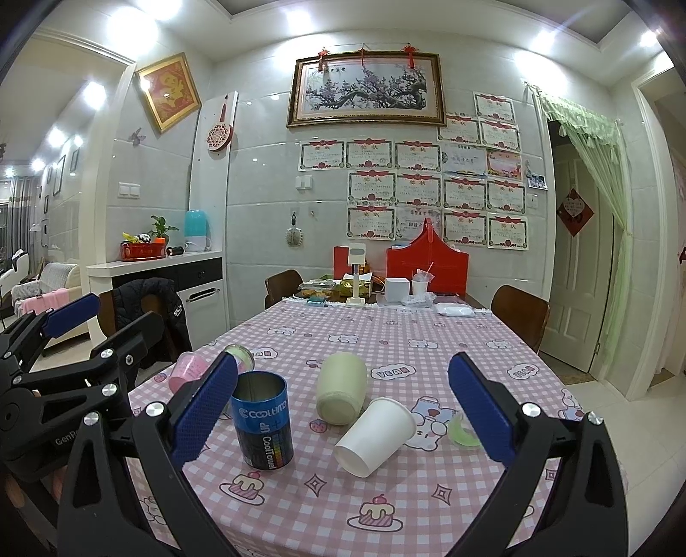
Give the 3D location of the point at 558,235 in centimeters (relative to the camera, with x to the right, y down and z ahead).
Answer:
(199.3, -40.5, 180.3)

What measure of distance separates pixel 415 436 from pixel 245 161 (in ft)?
5.774

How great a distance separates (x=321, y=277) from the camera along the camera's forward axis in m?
1.573

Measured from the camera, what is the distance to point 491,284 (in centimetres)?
137.9

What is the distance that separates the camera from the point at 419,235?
4.675ft

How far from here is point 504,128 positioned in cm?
120.3

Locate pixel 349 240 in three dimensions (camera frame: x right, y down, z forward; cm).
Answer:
(4.7, -22.8, 150.6)

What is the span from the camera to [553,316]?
6.206ft

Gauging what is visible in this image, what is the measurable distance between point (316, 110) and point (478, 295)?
1493mm

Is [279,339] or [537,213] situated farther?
[537,213]

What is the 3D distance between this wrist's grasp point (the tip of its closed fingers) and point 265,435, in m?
0.179

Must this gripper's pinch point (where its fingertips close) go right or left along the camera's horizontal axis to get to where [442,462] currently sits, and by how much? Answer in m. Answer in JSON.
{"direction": "right", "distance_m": 0.126}

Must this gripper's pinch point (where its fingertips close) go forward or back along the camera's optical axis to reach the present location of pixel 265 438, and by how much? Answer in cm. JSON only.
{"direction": "forward", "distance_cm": 10.3}

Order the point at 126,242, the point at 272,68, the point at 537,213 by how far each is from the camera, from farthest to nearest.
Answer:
1. the point at 272,68
2. the point at 537,213
3. the point at 126,242

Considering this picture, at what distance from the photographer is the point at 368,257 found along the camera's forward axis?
59.02 inches

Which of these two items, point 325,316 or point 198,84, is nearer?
point 325,316

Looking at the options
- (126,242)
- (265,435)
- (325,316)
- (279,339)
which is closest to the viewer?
(265,435)

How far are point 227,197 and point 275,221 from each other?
0.417 meters

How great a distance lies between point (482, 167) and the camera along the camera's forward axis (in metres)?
1.284

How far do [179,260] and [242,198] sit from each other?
0.591 m

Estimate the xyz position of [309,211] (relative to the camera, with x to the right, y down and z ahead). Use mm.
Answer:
(-187, -408, 1526)

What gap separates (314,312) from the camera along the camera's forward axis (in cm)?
89.8

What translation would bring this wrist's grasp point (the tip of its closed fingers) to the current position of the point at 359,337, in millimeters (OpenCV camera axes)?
(47, 117, 567)

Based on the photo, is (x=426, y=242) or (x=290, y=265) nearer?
(x=426, y=242)

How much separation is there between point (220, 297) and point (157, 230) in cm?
62.2

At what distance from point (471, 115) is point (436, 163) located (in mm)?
423

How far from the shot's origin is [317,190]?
149.9 cm
